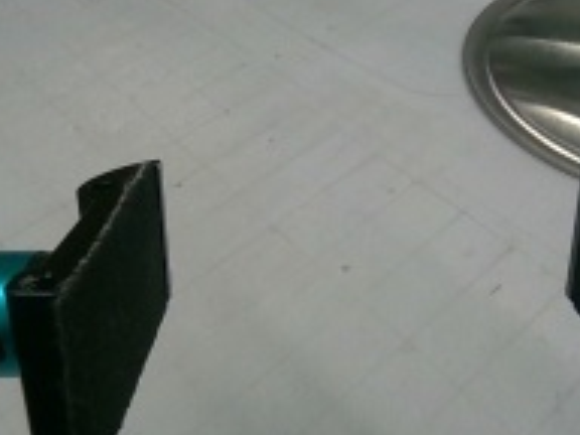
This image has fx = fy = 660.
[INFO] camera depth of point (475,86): 0.25 meters.
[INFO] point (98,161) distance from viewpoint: 0.25 meters.
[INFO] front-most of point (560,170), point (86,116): Point (560,170).
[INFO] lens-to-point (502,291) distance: 0.19 meters.
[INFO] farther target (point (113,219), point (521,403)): Point (521,403).
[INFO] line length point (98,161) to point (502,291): 0.15 meters.
